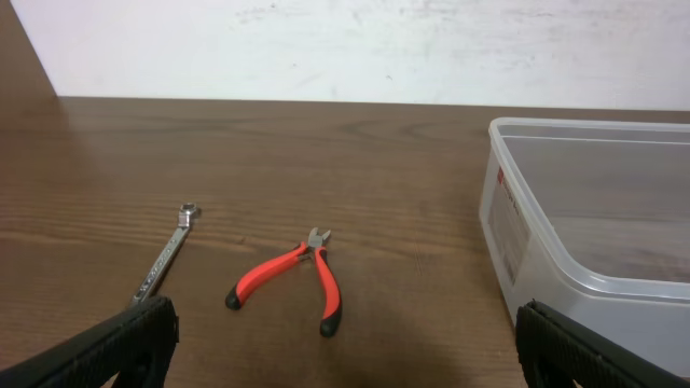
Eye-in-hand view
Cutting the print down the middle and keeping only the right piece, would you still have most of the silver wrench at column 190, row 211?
No.

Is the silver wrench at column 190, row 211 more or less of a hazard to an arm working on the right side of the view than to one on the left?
Less.

